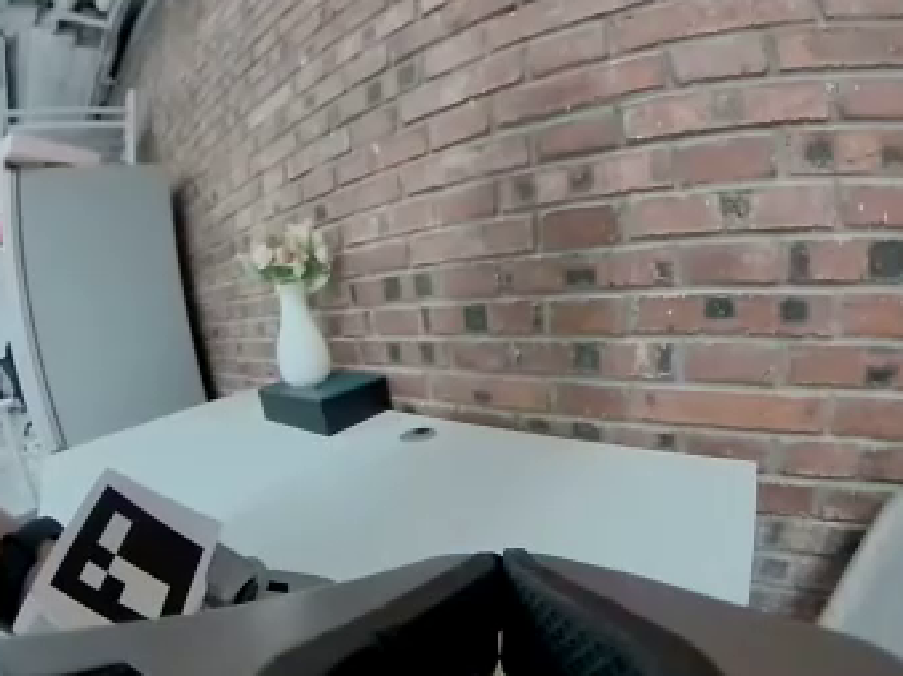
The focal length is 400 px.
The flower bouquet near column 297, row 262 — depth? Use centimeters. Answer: 69.4 cm
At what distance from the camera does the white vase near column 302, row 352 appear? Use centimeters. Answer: 75.4 cm
